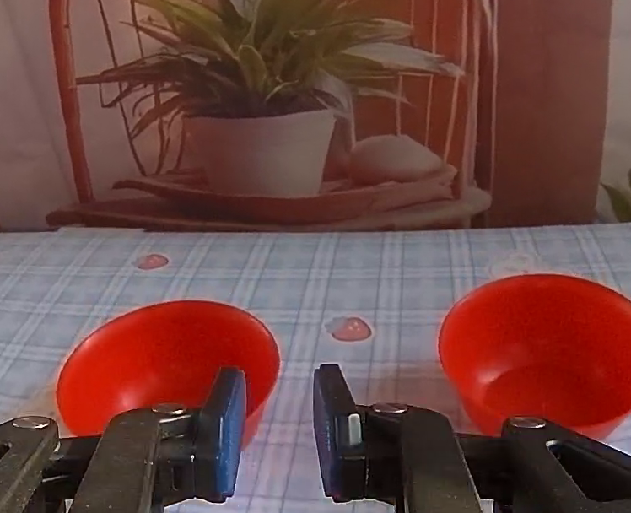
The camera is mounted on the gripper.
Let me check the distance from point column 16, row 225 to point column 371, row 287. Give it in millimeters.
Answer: About 443 mm apart.
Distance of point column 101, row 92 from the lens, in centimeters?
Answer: 57.4 cm from the camera.
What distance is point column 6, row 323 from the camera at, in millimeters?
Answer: About 441 mm.
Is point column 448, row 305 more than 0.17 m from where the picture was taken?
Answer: Yes
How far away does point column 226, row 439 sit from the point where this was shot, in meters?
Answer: 0.099 m from the camera.
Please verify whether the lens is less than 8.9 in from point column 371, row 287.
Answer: No
